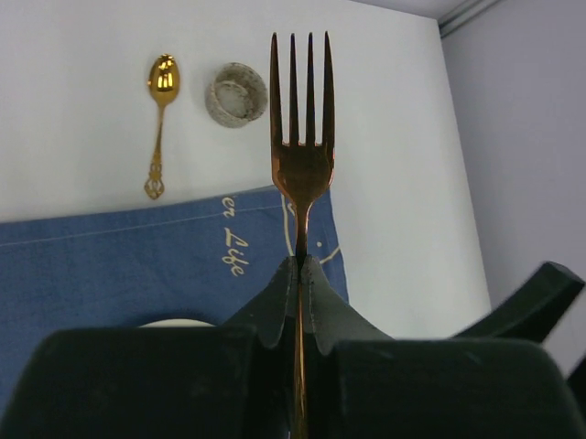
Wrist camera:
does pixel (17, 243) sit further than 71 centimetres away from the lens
no
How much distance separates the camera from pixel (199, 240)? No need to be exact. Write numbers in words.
forty-one centimetres
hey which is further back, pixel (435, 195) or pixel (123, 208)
pixel (435, 195)
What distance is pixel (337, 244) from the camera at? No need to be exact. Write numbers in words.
fifty-one centimetres
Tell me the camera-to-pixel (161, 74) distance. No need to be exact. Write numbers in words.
thirty-nine centimetres
